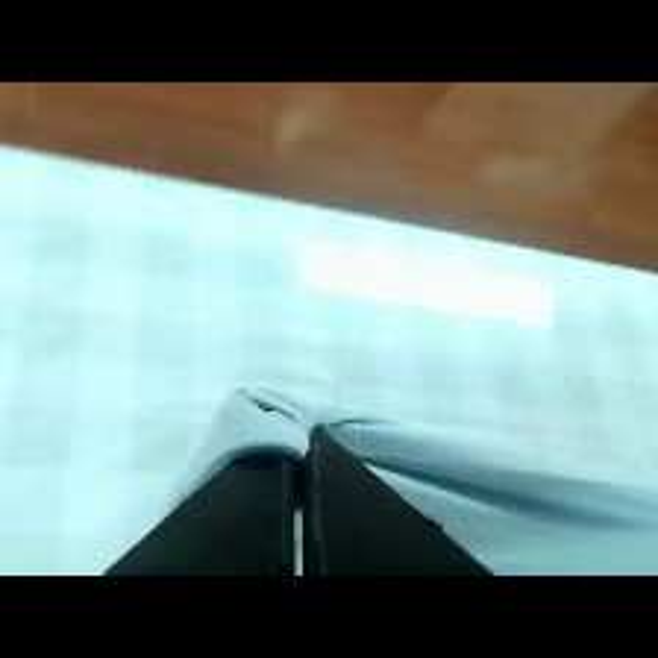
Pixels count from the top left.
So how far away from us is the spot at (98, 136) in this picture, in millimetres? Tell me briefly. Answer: 580 millimeters.
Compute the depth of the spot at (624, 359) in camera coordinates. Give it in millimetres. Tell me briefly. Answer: 688 millimeters.
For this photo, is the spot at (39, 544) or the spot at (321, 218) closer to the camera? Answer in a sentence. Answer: The closer one is the spot at (39, 544).
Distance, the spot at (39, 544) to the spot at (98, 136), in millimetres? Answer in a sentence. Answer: I'd say 330 millimeters.
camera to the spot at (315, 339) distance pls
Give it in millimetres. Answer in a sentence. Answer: The camera is 573 millimeters from the spot at (315, 339).
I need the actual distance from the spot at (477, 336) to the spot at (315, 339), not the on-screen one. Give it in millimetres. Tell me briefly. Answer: About 161 millimeters.
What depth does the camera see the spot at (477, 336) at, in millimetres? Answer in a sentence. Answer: I'd say 638 millimeters.
